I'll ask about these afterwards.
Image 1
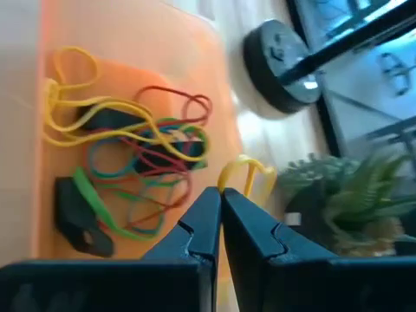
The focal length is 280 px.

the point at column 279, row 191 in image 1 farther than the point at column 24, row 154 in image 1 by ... 146 millimeters
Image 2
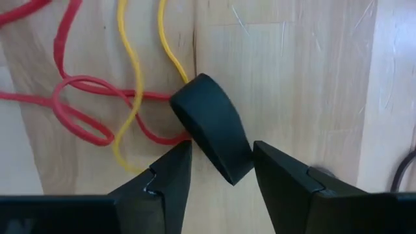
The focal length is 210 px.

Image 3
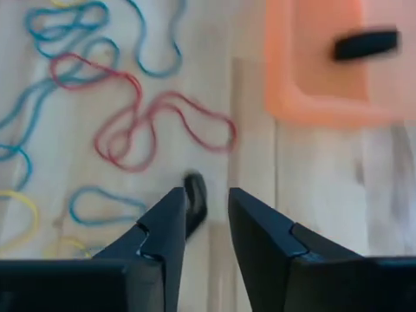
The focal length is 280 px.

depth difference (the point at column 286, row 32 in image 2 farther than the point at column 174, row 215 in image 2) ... 34 millimeters
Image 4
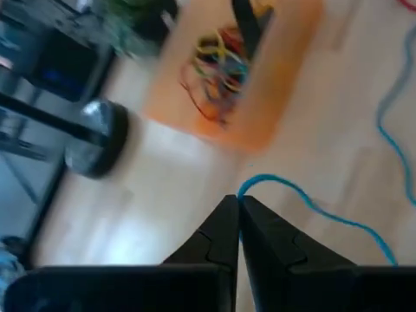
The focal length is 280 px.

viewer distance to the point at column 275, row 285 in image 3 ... 70 millimeters
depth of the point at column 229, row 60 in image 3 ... 274 millimeters
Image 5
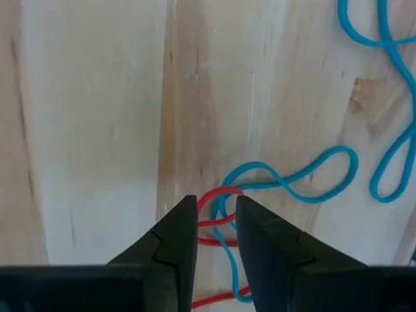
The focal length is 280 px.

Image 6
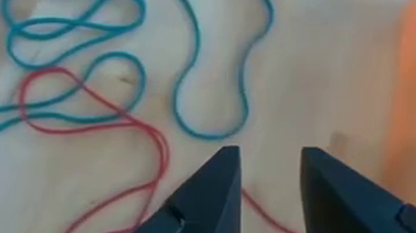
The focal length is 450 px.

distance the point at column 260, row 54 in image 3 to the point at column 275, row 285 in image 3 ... 251 millimeters
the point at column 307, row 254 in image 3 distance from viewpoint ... 63 millimeters
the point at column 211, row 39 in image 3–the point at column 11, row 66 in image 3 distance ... 184 millimeters
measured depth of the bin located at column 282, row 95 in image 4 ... 254 millimeters
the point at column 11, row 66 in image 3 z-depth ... 234 millimeters
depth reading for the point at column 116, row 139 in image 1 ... 199 millimeters
